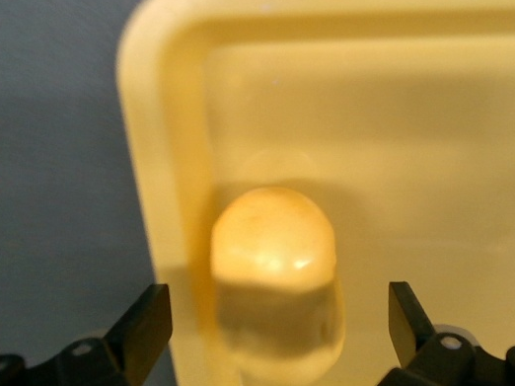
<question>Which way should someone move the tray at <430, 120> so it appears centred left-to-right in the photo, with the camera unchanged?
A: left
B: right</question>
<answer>A: left</answer>
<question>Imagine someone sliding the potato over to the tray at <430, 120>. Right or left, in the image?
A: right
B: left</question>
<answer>A: right</answer>
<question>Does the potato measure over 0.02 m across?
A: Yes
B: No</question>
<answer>A: Yes</answer>
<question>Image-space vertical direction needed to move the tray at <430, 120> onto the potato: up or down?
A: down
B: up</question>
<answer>A: down</answer>
